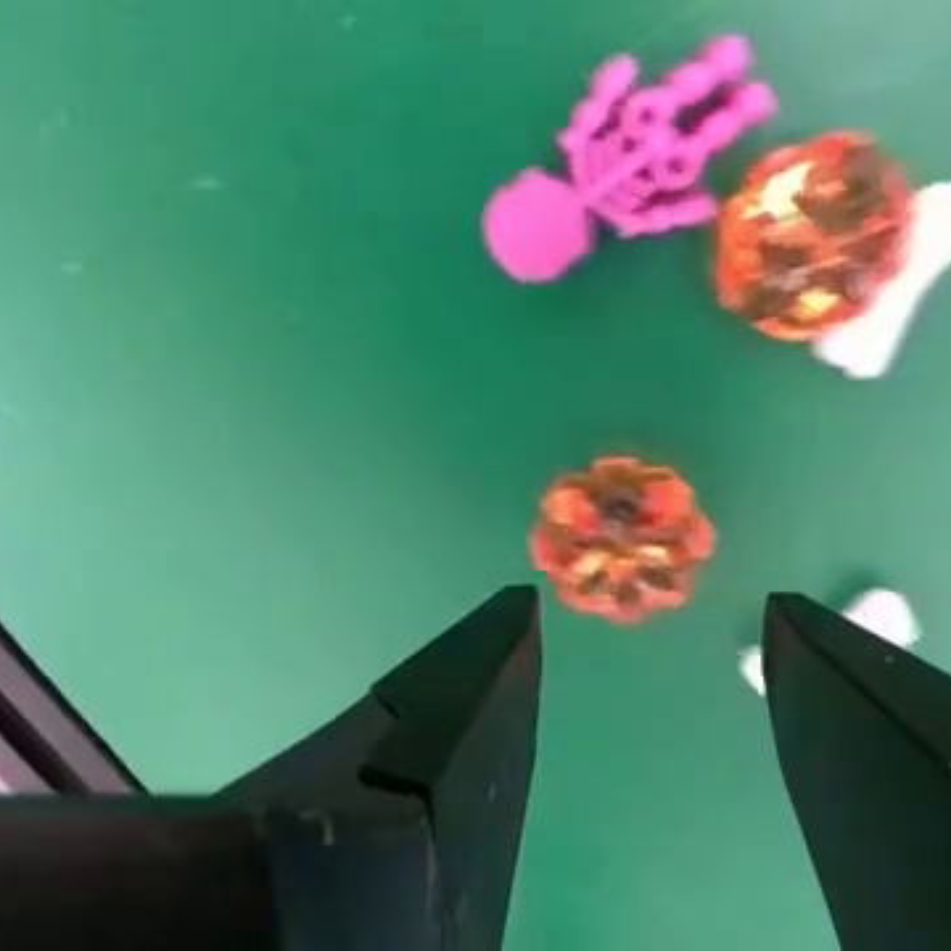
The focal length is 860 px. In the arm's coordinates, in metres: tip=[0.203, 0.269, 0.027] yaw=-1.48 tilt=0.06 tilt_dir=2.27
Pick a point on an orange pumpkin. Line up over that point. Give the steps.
Orange pumpkin: at (622, 537)
Going straight down, the gripper lands at: (662, 617)
Gap right in the picture ~ -0.005 m
Gap up in the picture ~ 0.011 m
Picture right, in the arm's axes = (cos(yaw), sin(yaw)) = (cos(-1.48), sin(-1.48)) = (0.091, -0.996)
Picture up, in the arm's axes = (-sin(yaw), cos(yaw)) = (0.996, 0.091)
Move = gap right * picture right + gap up * picture up = -0.005 * (0.091, -0.996) + 0.011 * (0.996, 0.091) = (0.011, 0.006) m
Target = tip + move = (0.203, 0.269) + (0.011, 0.006) = (0.214, 0.275) m
Distance to move = sqrt(0.011**2 + 0.006**2) = 0.013 m
Lined up before the move (within 0.02 m)? 0.013 < 0.02, so yes
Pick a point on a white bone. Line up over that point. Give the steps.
White bone: at (917, 260)
Going straight down, the gripper lands at: (662, 617)
Gap right in the picture ~ 0.027 m
Gap up in the picture ~ 0.045 m
Picture right, in the arm's axes = (cos(yaw), sin(yaw)) = (cos(-1.48), sin(-1.48)) = (0.091, -0.996)
Picture up, in the arm's axes = (-sin(yaw), cos(yaw)) = (0.996, 0.091)
Move = gap right * picture right + gap up * picture up = 0.027 * (0.091, -0.996) + 0.045 * (0.996, 0.091) = (0.047, -0.023) m
Target = tip + move = (0.203, 0.269) + (0.047, -0.023) = (0.250, 0.246) m
Distance to move = sqrt(0.047**2 + (-0.023)**2) = 0.052 m
Lined up before the move (within 0.02 m)? 0.052 >= 0.02, so no
